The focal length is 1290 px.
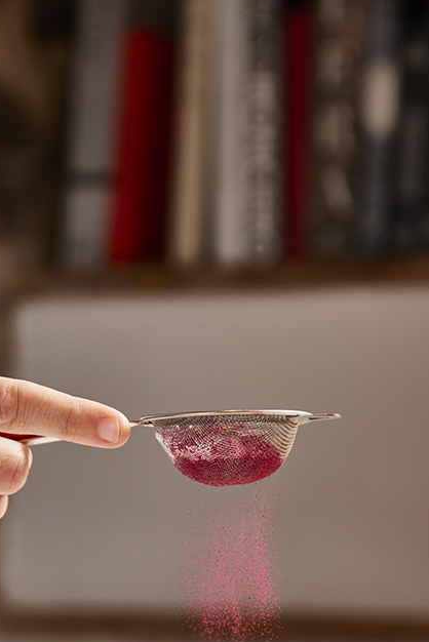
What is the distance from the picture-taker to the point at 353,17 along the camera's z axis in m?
1.38

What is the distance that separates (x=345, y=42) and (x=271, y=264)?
0.24 metres

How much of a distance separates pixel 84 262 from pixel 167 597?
0.40m

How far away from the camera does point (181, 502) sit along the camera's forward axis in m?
1.47

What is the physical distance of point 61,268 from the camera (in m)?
1.52

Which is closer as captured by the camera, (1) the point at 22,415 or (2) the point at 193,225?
(1) the point at 22,415

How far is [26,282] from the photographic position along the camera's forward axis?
1.53 meters

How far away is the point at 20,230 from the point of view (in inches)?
63.0

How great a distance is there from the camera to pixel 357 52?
54.3 inches

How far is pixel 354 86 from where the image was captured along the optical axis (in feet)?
4.51

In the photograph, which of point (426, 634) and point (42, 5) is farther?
point (42, 5)

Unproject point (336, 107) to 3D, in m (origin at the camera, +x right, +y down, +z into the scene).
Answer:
(0.13, -0.22, 1.38)

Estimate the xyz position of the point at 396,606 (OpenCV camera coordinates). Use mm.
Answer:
(194, 304, 1353)

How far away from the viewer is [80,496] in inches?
60.3

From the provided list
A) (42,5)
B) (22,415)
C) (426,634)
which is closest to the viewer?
(22,415)

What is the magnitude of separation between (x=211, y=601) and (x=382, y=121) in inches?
25.3

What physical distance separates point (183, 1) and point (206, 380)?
0.43 m

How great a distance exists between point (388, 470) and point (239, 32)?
1.64ft

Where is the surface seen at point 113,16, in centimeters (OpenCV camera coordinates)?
(-12, -35, 152)

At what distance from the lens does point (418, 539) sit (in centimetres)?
135

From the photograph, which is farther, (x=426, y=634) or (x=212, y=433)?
(x=426, y=634)

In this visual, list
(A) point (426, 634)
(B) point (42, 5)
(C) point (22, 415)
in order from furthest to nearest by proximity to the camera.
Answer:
(B) point (42, 5)
(A) point (426, 634)
(C) point (22, 415)

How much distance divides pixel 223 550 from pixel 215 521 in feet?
1.72
